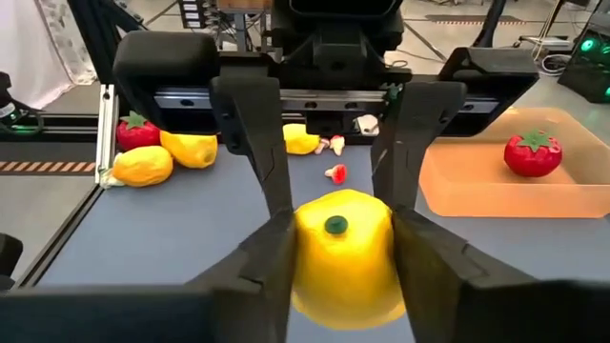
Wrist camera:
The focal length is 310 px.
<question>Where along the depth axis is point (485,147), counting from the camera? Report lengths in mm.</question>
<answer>Maybe 534 millimeters.</answer>
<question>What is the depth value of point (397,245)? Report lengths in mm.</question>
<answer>About 89 millimeters from the camera.</answer>
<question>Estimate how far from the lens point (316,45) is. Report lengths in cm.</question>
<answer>Point (316,45) sits about 13.2 centimeters away.</answer>
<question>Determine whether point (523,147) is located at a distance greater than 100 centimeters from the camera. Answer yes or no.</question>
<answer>No.</answer>
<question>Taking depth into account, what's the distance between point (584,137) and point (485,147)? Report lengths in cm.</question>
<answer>I get 12.9 centimeters.</answer>
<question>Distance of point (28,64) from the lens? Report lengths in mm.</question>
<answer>About 2154 millimeters from the camera.</answer>
